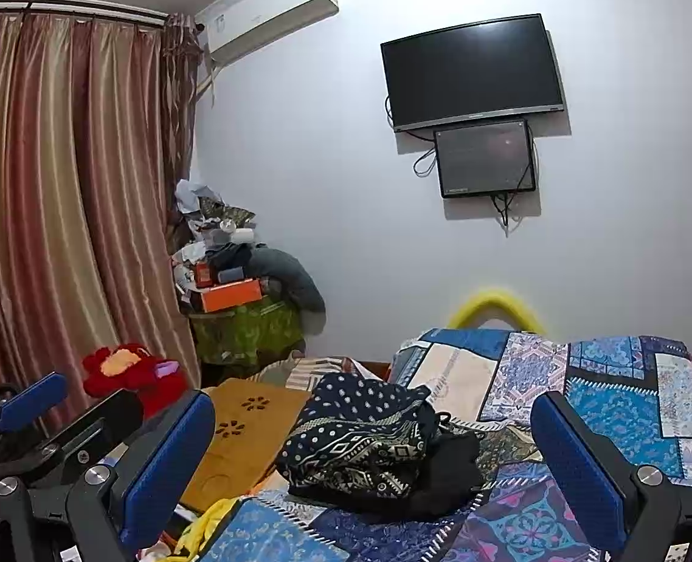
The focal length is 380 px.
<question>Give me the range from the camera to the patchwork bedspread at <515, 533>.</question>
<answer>0.36 meters</answer>
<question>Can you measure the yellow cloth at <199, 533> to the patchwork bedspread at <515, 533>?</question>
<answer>0.46 meters</answer>
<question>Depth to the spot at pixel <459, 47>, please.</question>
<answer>1.30 meters</answer>
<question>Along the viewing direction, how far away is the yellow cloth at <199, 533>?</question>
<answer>0.46 meters</answer>
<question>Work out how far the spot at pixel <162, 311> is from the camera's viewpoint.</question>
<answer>1.76 meters</answer>
